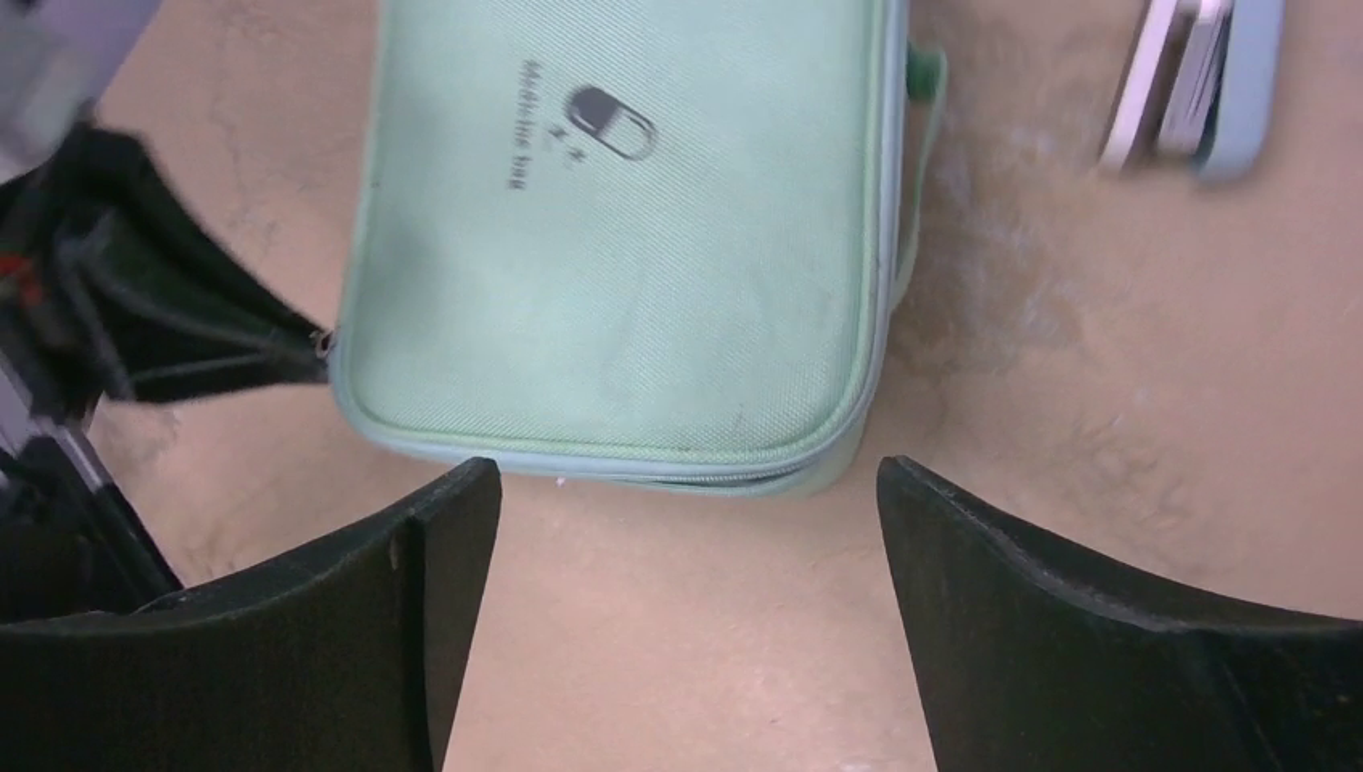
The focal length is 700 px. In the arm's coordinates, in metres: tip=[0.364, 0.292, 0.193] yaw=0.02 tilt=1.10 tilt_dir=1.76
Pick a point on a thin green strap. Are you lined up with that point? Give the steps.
Thin green strap: pixel (925, 60)
Where the gripper would land if lowered straight down: (772, 487)
Error right in the image ≈ 0.060 m
Error up in the image ≈ 0.190 m
Image right, in the arm's axes = (cos(yaw), sin(yaw)) = (cos(0.02), sin(0.02)) = (1.000, 0.020)
Image up, in the arm's axes = (-sin(yaw), cos(yaw)) = (-0.020, 1.000)
Move = error right × image right + error up × image up = 0.060 × (1.000, 0.020) + 0.190 × (-0.020, 1.000) = (0.056, 0.191) m
Goal = tip + move = (0.364, 0.292) + (0.056, 0.191) = (0.420, 0.483) m
Length of the move = √(0.056² + 0.191²) = 0.199 m
Lined up (within 0.02 m)? 0.199 ≥ 0.02, so no
